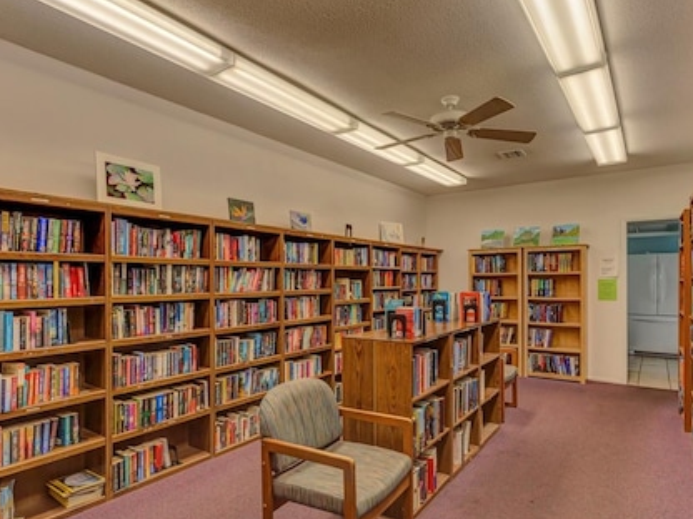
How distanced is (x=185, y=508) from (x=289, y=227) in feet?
8.87

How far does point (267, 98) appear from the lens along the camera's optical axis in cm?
328

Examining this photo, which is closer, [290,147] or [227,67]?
[227,67]

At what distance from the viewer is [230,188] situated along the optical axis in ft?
13.7

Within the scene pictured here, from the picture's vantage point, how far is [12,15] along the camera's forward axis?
2.59 m

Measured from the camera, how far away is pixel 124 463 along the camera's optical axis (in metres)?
2.97

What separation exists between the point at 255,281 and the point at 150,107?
1.62 meters

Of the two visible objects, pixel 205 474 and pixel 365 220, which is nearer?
pixel 205 474

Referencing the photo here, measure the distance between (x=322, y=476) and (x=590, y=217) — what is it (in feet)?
17.1

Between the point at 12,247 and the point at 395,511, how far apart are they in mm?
2676

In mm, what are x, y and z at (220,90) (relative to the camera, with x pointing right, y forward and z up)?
(-920, 3419, 1264)

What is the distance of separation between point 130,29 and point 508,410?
4.43 m

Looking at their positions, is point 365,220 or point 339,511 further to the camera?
point 365,220

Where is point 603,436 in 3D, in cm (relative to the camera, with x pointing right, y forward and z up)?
(229, 353, -157)

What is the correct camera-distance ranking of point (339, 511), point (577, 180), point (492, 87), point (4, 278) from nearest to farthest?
point (339, 511) → point (4, 278) → point (492, 87) → point (577, 180)

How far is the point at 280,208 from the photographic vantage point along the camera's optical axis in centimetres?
467

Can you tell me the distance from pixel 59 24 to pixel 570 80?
3.09 m

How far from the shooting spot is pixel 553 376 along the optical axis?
558 centimetres

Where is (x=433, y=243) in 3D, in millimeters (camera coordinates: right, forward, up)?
(1509, 7133, 252)

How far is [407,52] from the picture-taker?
273 centimetres

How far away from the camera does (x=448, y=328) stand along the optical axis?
299cm

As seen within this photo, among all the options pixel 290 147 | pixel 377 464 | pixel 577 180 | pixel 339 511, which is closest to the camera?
pixel 339 511

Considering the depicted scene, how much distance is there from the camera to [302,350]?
4390 mm
